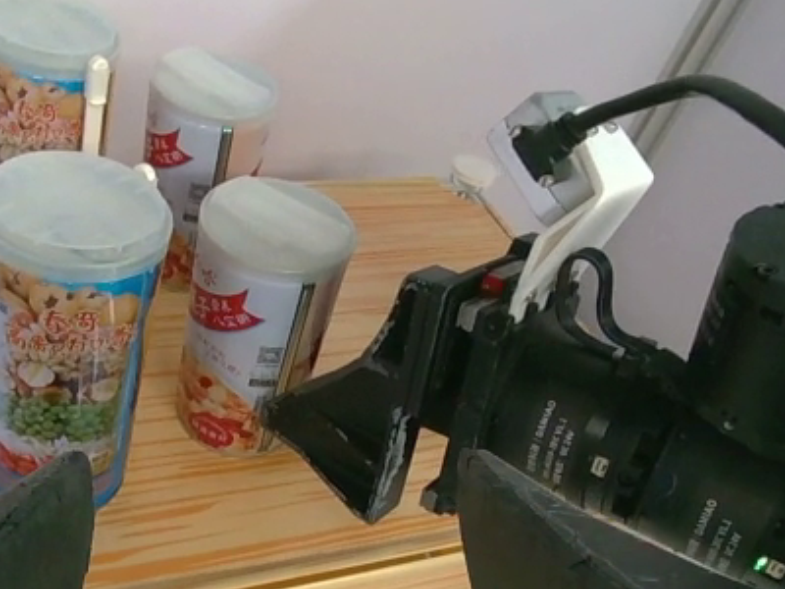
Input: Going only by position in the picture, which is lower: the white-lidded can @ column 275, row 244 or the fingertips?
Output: the fingertips
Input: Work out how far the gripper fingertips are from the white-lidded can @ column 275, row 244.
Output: 7 in
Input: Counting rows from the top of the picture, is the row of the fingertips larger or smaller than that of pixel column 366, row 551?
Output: smaller
